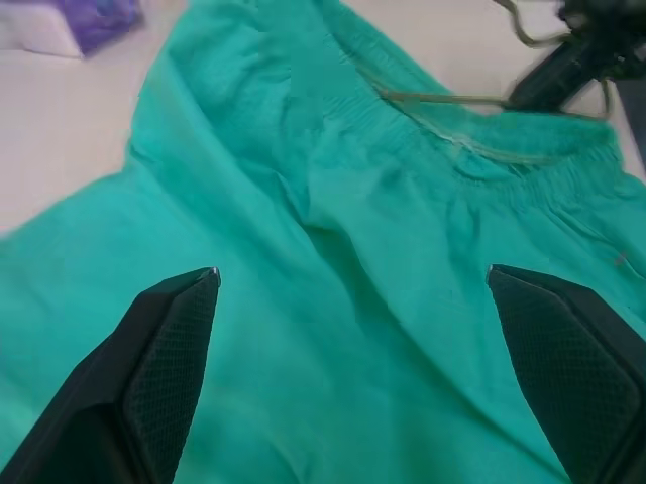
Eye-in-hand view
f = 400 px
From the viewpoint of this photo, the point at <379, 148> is 24 cm away.
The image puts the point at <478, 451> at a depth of 14 cm.
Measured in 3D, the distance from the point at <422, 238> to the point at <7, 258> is 22 cm.
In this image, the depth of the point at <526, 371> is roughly 9 cm.
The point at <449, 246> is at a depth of 20 cm.
